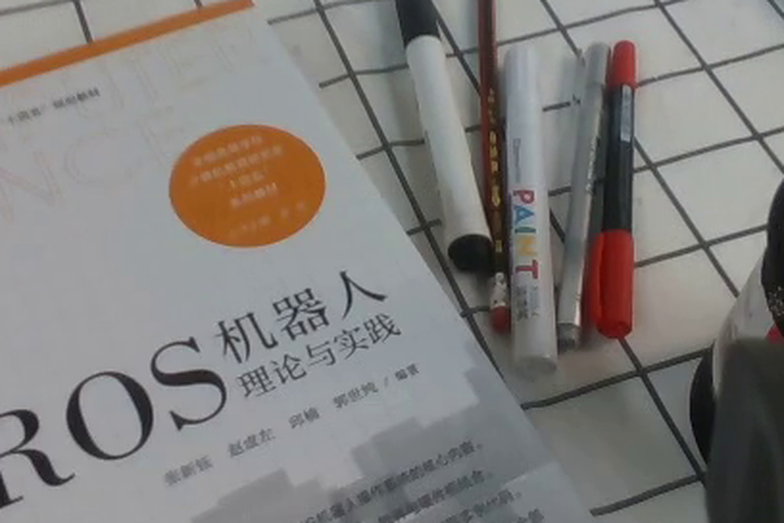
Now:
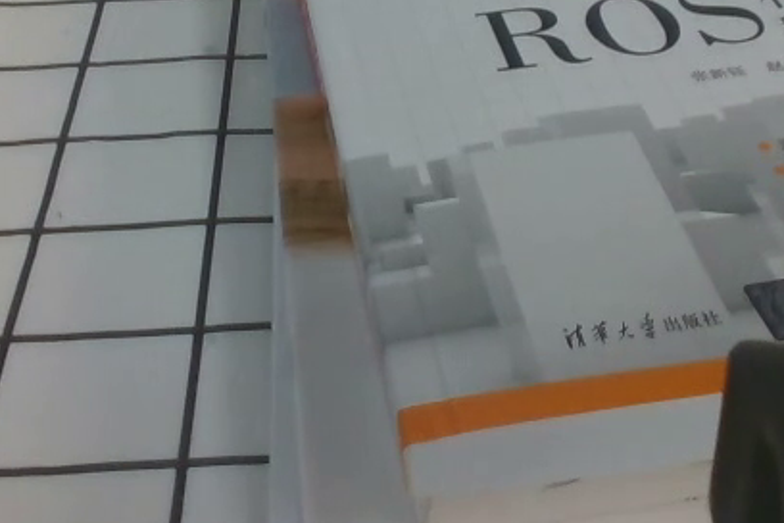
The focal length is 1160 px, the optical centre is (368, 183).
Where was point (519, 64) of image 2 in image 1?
[6, 500]
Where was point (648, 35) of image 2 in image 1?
[125, 428]
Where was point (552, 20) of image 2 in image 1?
[34, 424]
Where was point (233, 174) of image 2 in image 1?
out of view
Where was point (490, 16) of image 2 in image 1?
out of view
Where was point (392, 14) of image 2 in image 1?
out of view
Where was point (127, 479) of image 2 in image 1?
out of view
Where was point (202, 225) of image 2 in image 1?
out of view
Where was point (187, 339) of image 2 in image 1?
out of view
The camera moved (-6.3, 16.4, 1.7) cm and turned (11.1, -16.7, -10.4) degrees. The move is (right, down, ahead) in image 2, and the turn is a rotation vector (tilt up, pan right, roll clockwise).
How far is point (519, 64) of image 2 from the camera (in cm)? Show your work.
In image 1: (6, 500)
Lens distortion: small
With the camera's turn undone = (6, 500) rotated by (-11.1, 16.7, 10.4) degrees = (270, 690)
Disparity in y = 690 - 64 = 626 px
Pixels from centre = 690 - 183 = 507 px
Depth = (focal length * move down - pixels from centre * move ahead) / disparity = (1160 * 16.4 - 507 * 1.7) / 626 = (19024 - 861.9) / 626 = 18162.1 / 626 = 29.0 cm
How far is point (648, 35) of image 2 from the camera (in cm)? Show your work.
In image 1: (125, 428)
Lens distortion: small
With the camera's turn undone = (125, 428) rotated by (-11.1, 16.7, 10.4) degrees = (399, 647)
Disparity in y = 647 - 35 = 612 px
Pixels from centre = 647 - 183 = 464 px
Depth = (focal length * move down - pixels from centre * move ahead) / disparity = (1160 * 16.4 - 464 * 1.7) / 612 = (19024 - 788.8) / 612 = 18235.2 / 612 = 29.8 cm
